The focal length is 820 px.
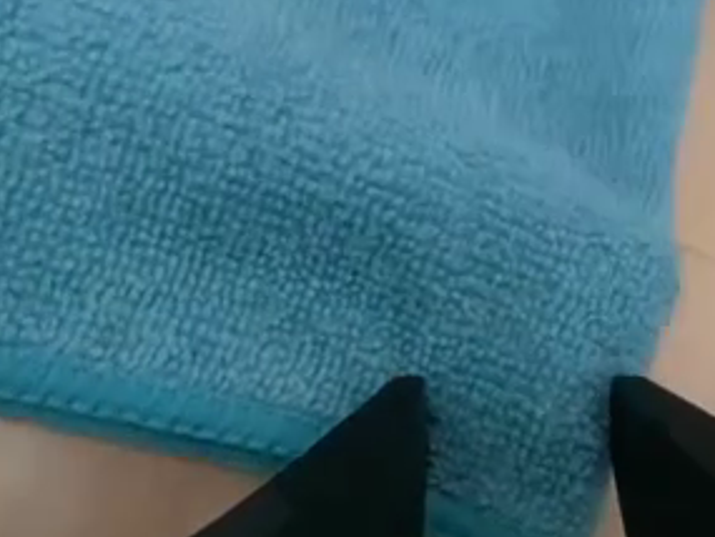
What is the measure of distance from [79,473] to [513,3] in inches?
3.53

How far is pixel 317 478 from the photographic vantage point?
0.07 m

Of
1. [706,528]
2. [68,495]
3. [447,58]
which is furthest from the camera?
[447,58]

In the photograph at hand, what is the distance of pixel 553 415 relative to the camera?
0.10m

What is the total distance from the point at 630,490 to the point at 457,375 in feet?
0.08

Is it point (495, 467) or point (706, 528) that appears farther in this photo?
point (495, 467)

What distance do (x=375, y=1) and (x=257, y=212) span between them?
0.126ft

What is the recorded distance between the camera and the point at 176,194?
0.345 ft

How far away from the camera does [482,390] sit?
0.340 ft

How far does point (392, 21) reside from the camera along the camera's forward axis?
12.0 centimetres

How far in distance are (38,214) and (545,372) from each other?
6.6cm

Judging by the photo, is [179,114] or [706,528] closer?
[706,528]

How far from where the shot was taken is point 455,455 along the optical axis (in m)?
0.10

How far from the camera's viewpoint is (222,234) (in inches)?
4.17

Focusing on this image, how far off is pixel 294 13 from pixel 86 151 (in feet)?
0.11

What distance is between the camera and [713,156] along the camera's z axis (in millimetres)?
120

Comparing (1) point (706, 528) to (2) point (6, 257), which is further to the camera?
(2) point (6, 257)

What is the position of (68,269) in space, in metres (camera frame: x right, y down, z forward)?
(-0.035, 0.000, 0.103)

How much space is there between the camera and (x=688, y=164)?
0.12 metres

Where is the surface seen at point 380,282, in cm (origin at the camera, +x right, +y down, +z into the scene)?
(0.3, 0.2, 10.6)

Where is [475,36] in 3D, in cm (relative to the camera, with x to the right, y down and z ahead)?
(1.8, -3.5, 12.1)

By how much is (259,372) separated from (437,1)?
0.06 m

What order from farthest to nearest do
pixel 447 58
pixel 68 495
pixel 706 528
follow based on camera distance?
pixel 447 58 → pixel 68 495 → pixel 706 528
